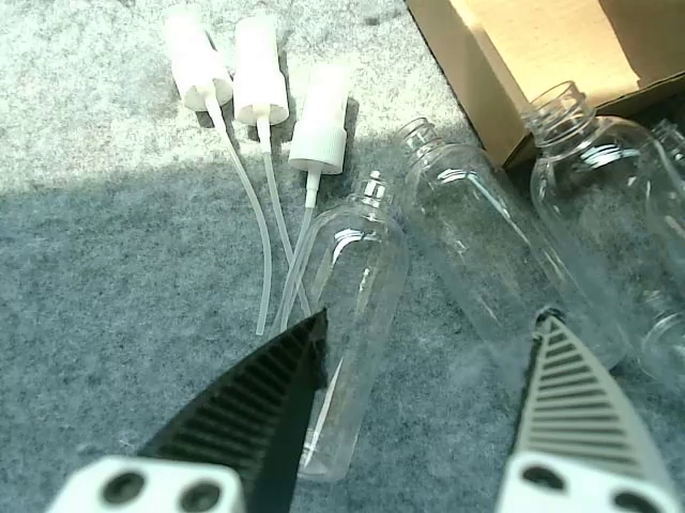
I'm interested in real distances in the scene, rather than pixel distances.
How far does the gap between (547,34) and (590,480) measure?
203 mm

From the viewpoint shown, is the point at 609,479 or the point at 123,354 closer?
the point at 609,479

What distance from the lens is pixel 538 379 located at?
0.10 meters

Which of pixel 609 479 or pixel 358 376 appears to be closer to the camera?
pixel 609 479

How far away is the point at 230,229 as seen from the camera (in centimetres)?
21.1

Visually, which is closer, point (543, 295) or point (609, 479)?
point (609, 479)

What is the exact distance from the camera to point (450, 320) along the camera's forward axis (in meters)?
0.20

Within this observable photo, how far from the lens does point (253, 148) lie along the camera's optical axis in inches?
8.56

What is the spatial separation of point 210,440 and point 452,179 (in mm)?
157

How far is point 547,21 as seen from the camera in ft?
0.71

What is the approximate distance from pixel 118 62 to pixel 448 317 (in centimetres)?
19.0

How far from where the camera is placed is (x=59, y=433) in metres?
0.20

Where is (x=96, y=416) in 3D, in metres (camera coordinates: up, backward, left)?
(-0.067, -0.201, 0.101)

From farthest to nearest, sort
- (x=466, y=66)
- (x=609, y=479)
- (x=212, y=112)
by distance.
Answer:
(x=212, y=112)
(x=466, y=66)
(x=609, y=479)

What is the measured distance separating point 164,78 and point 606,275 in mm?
210

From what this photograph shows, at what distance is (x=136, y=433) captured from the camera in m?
0.20

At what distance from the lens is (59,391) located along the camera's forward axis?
0.20 meters

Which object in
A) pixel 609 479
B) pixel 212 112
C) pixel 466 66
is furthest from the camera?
pixel 212 112

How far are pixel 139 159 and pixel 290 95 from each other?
0.242 feet

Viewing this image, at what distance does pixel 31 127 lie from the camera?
223mm

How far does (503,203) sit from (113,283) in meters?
0.17

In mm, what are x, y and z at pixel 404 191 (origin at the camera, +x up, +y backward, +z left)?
(28, -210, -27)

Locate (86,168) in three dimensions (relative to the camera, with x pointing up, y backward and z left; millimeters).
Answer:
(40, -219, 115)
